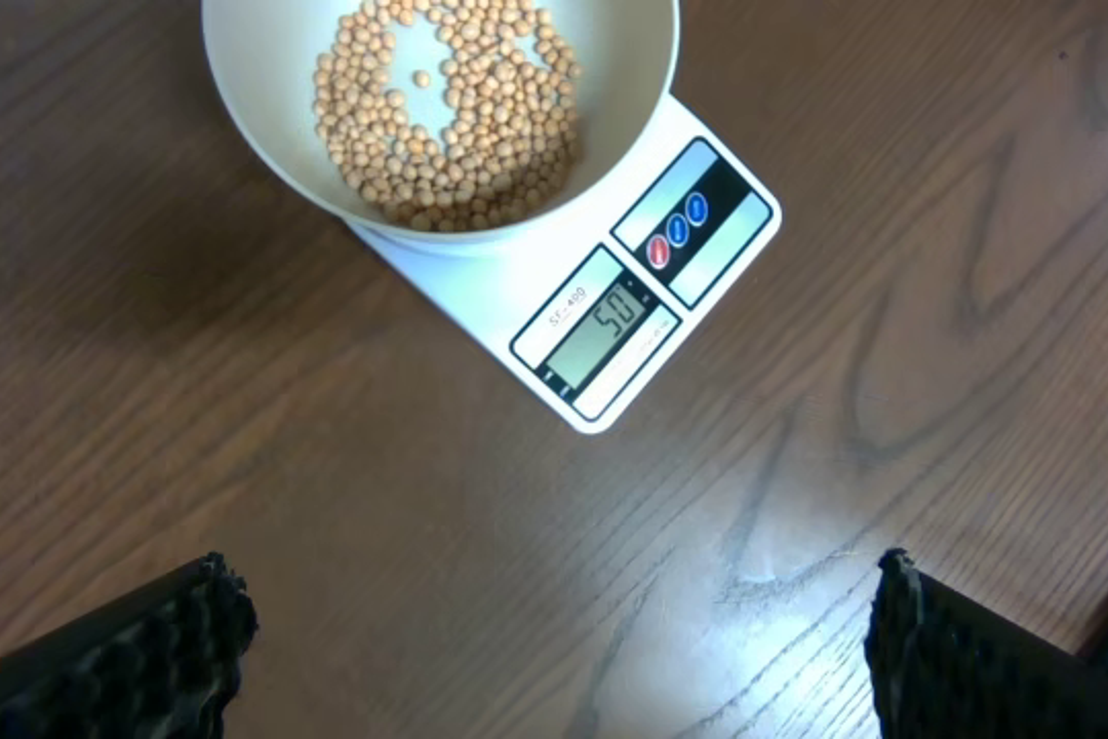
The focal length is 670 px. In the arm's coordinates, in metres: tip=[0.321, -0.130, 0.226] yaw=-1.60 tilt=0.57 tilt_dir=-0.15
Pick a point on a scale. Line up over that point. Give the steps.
Scale: pixel (581, 306)
Where the gripper would land: (524, 491)
Error right in the image ≈ 0.025 m
Error up in the image ≈ 0.088 m
Image right, in the arm's axes = (cos(yaw), sin(yaw)) = (cos(-1.60), sin(-1.60)) = (-0.029, -1.000)
Image up, in the arm's axes = (-sin(yaw), cos(yaw)) = (1.000, -0.029)
Move = error right × image right + error up × image up = 0.025 × (-0.029, -1.000) + 0.088 × (1.000, -0.029) = (0.087, -0.028) m
Goal = tip + move = (0.321, -0.130) + (0.087, -0.028) = (0.408, -0.158) m
Length of the move = √(0.087² + (-0.028)²) = 0.091 m
Lined up before moving (within 0.02 m)? 0.091 ≥ 0.02, so no
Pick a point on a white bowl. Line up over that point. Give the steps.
White bowl: pixel (269, 37)
Where the gripper would land: (524, 491)
Error right in the image ≈ -0.102 m
Error up in the image ≈ 0.177 m
Image right, in the arm's axes = (cos(yaw), sin(yaw)) = (cos(-1.60), sin(-1.60)) = (-0.029, -1.000)
Image up, in the arm's axes = (-sin(yaw), cos(yaw)) = (1.000, -0.029)
Move = error right × image right + error up × image up = -0.102 × (-0.029, -1.000) + 0.177 × (1.000, -0.029) = (0.180, 0.097) m
Goal = tip + move = (0.321, -0.130) + (0.180, 0.097) = (0.501, -0.033) m
Length of the move = √(0.180² + 0.097²) = 0.204 m
Lined up before moving (within 0.02 m)? 0.204 ≥ 0.02, so no
